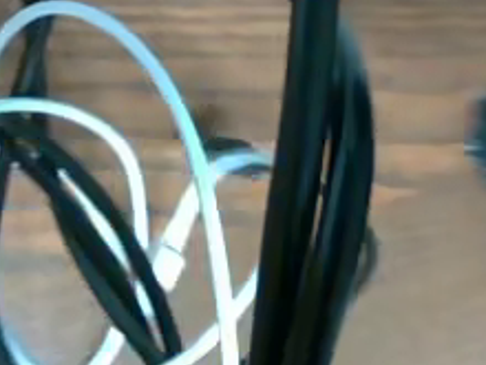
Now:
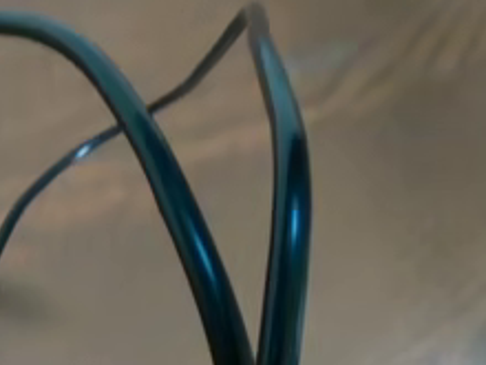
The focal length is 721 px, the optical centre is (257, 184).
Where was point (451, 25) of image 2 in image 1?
out of view
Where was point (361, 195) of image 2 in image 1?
out of view
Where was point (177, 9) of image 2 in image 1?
out of view
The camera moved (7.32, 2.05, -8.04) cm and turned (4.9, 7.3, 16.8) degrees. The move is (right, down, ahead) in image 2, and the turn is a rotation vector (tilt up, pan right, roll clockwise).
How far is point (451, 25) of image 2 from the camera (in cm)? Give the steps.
Match in image 1: out of view, so can't triangulate
Estimated depth: about 61.4 cm
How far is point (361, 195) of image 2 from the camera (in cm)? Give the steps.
Match in image 1: out of view, so can't triangulate
Estimated depth: about 49.9 cm
